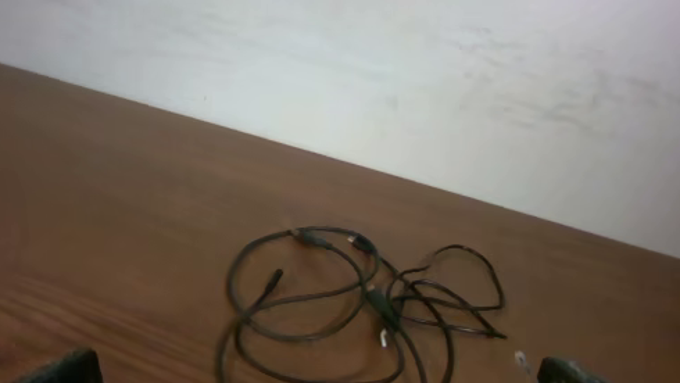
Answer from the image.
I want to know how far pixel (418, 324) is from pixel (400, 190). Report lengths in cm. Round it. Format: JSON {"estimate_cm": 25}
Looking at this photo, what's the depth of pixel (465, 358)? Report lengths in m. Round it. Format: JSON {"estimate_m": 0.35}
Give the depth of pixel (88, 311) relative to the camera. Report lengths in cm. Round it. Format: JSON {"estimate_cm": 31}
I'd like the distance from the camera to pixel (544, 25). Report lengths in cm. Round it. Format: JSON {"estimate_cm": 53}
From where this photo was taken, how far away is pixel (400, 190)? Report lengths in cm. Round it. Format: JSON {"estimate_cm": 59}
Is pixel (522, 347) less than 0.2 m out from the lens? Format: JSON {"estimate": false}
